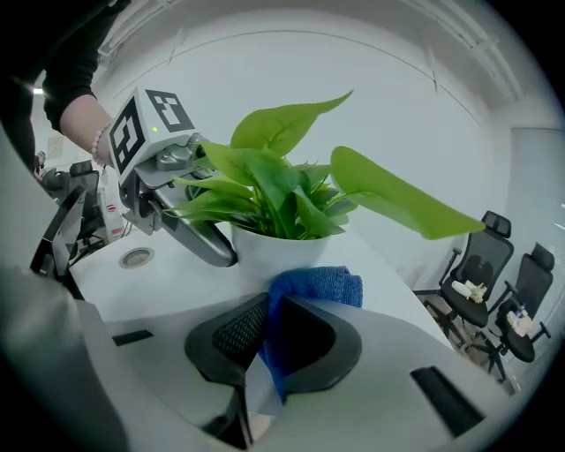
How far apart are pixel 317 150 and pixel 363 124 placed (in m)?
0.36

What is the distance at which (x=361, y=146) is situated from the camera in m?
0.69

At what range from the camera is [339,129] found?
2.206 ft

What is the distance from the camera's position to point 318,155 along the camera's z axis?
2.458 ft

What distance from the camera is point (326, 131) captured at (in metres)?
0.69

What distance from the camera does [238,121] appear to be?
718 mm

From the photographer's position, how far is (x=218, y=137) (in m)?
0.77

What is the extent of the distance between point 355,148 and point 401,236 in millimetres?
762

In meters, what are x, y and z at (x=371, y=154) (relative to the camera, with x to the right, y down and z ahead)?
(0.573, -0.471, 0.695)

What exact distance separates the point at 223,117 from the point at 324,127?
668 mm

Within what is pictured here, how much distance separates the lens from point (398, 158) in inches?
26.33

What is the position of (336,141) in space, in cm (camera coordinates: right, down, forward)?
(34.0, -53.0, 70.4)

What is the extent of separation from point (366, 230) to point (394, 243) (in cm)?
29.8

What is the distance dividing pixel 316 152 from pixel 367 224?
2.006 feet

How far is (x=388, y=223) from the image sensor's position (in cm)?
83.6

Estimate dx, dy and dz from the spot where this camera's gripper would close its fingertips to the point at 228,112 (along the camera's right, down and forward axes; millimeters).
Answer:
(-352, -830, 592)

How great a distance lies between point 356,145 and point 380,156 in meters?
0.18

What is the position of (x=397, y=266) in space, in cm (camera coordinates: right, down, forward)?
(103.8, 34.4, 94.6)

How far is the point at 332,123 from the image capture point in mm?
665
